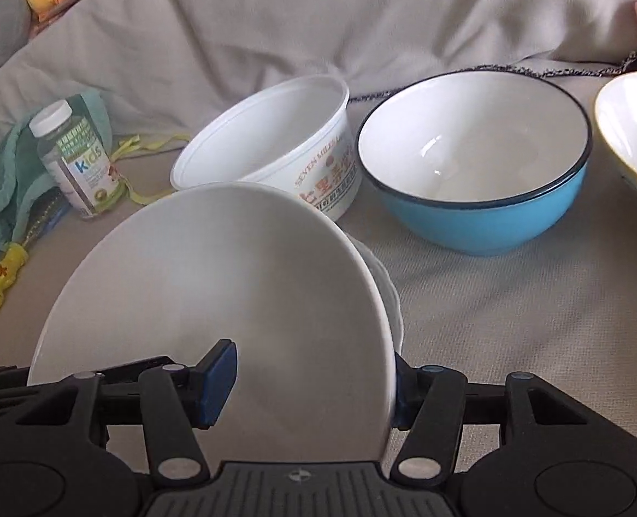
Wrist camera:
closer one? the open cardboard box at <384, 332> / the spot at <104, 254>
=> open cardboard box not found
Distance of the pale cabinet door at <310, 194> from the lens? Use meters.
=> pale cabinet door not found
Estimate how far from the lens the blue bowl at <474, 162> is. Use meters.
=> ~0.256 m
